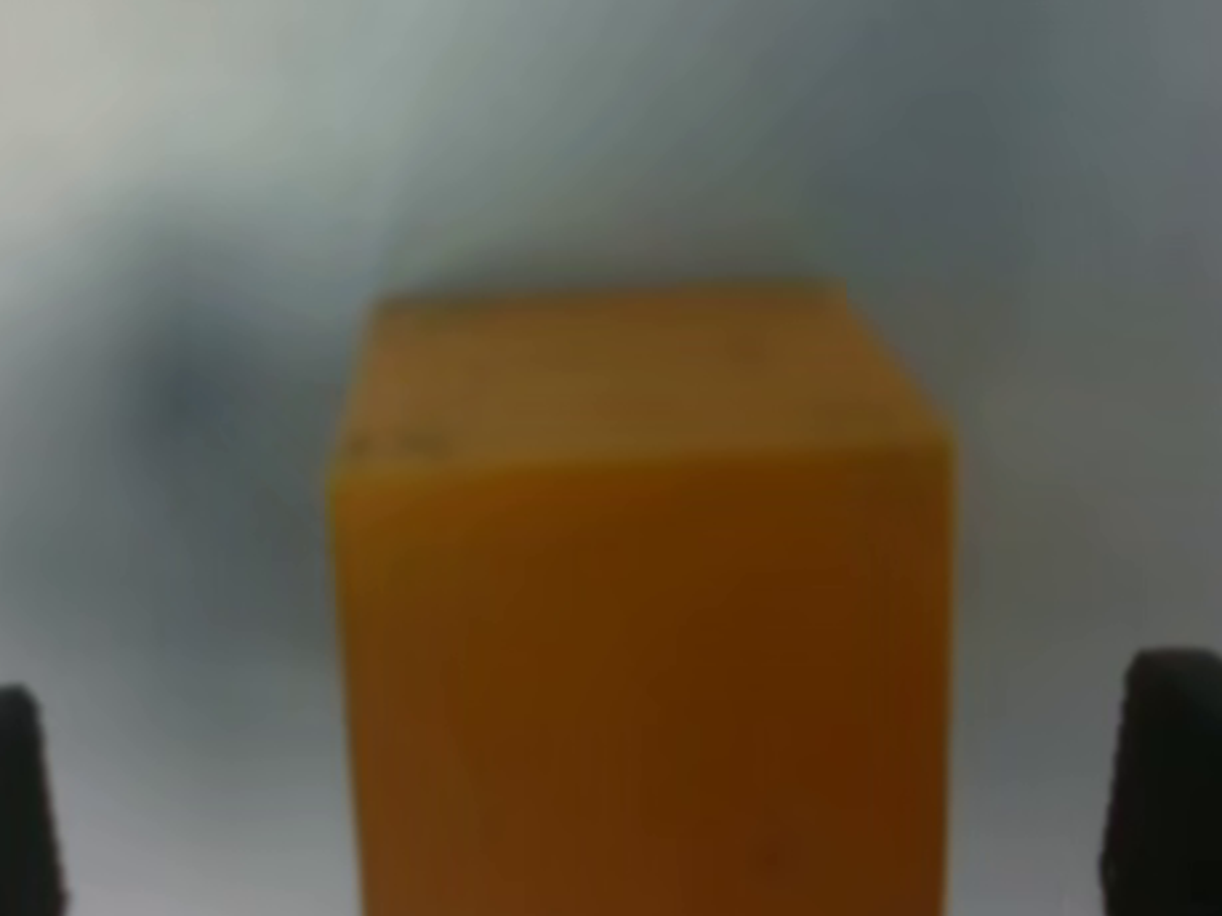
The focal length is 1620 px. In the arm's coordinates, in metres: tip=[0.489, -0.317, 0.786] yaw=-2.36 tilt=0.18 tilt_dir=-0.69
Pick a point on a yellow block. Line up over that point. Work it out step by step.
Yellow block: at (645, 525)
Going straight down, the gripper lands at: (545, 747)
Offset right in the picture ≈ 0.005 m
Offset up in the picture ≈ 0.022 m
Picture right, in the arm's axes = (cos(yaw), sin(yaw)) = (cos(-2.36), sin(-2.36)) = (-0.710, -0.704)
Picture up, in the arm's axes = (-sin(yaw), cos(yaw)) = (0.704, -0.710)
Move = offset right × picture right + offset up × picture up = 0.005 × (-0.710, -0.704) + 0.022 × (0.704, -0.710) = (0.012, -0.019) m
Target = tip + move = (0.489, -0.317) + (0.012, -0.019) = (0.501, -0.336) m
Length of the move = √(0.012² + (-0.019)²) = 0.022 m
Lined up already (within 0.02 m)? 0.022 ≥ 0.02, so no
